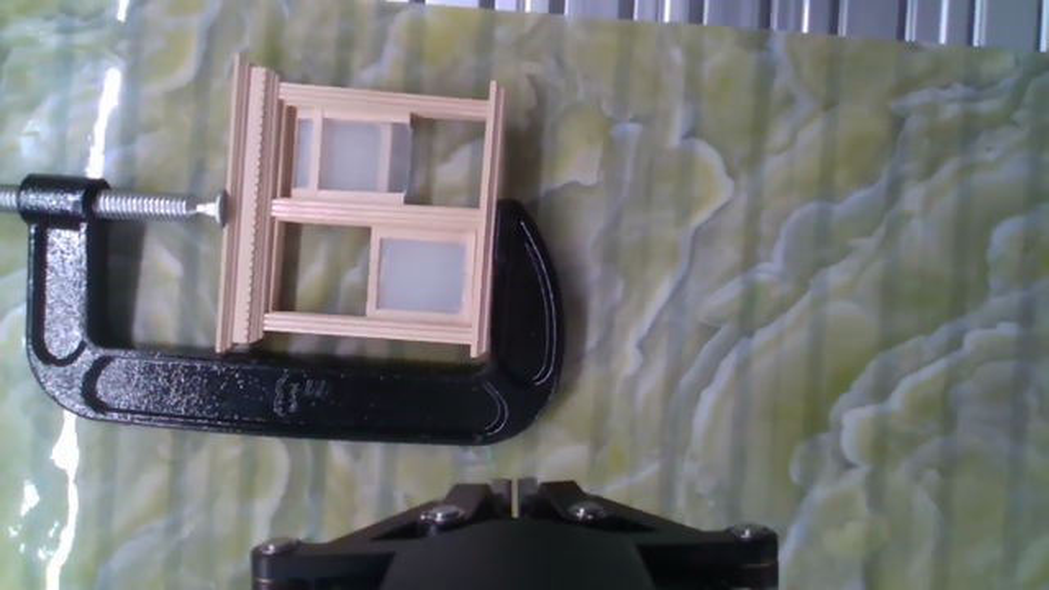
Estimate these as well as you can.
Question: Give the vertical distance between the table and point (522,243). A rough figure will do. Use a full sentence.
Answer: Measured up from the table, point (522,243) is at 24mm.

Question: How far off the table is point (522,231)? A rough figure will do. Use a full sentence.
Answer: Measured up from the table, point (522,231) is at 24mm.

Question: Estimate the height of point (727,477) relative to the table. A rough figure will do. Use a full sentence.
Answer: Measured up from the table, point (727,477) is at 0mm.

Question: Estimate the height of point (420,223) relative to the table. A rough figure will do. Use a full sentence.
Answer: Measured up from the table, point (420,223) is at 20mm.

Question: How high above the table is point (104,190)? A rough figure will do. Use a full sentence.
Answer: Relative to the table, the height of point (104,190) is 20mm.

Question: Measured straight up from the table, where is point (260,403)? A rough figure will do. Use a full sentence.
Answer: Relative to the table, the height of point (260,403) is 19mm.

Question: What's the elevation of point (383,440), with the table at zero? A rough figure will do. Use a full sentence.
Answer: Point (383,440) is 16mm above the table.

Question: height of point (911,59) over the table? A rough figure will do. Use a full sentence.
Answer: Relative to the table, the height of point (911,59) is 0mm.

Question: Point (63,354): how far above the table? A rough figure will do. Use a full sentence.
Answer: Relative to the table, the height of point (63,354) is 20mm.

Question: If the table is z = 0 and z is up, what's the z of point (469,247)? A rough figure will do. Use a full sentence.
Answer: Point (469,247) is 19mm above the table.

